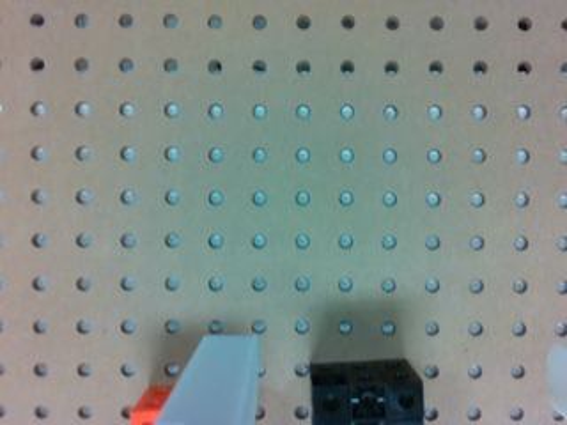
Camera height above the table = 31.7 cm.
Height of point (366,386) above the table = 3.8 cm.
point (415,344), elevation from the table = 0.0 cm.
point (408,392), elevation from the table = 3.8 cm.
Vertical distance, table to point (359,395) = 3.7 cm.
